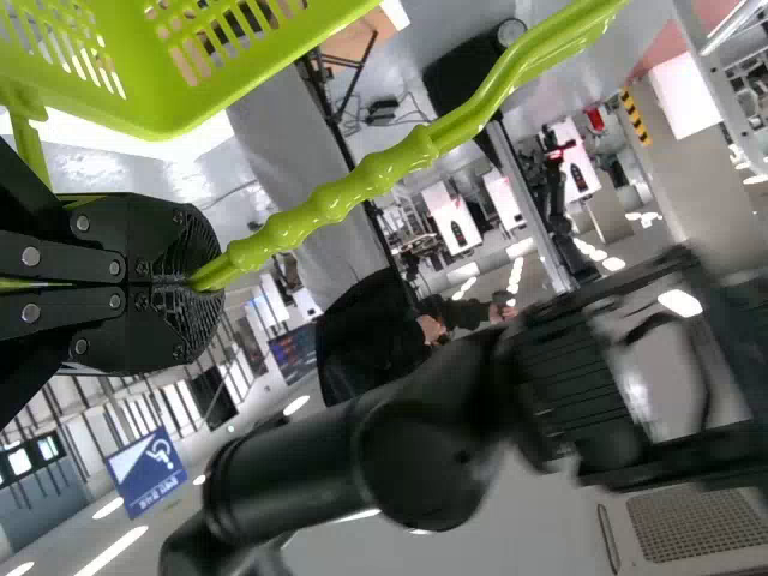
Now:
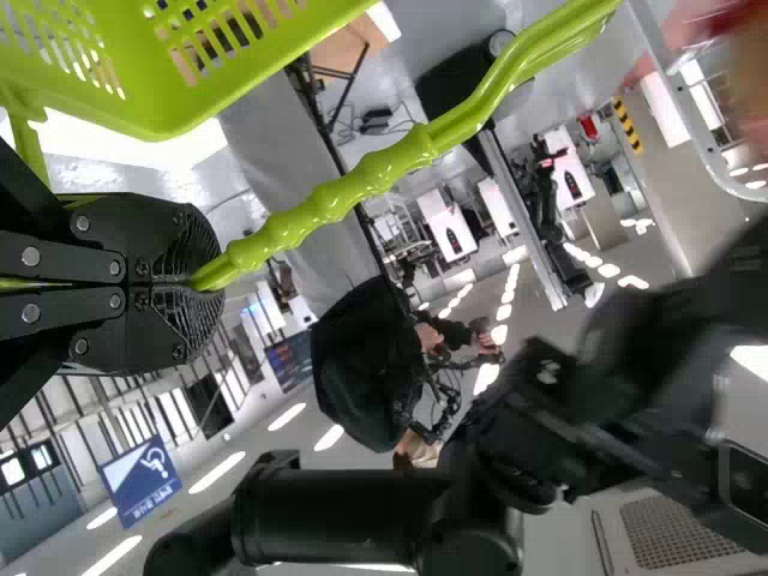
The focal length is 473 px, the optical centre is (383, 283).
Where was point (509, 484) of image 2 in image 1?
moved
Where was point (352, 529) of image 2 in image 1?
moved
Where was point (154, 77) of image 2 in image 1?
moved
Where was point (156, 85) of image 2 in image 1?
moved
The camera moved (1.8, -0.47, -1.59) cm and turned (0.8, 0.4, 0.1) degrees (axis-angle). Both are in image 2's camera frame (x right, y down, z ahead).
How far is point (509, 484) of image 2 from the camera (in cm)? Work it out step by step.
In image 1: it moved, so can't triangulate
Depth by eye: about 32.5 cm
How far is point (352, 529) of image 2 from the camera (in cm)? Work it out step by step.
In image 1: it moved, so can't triangulate
Depth by eye: about 35.6 cm
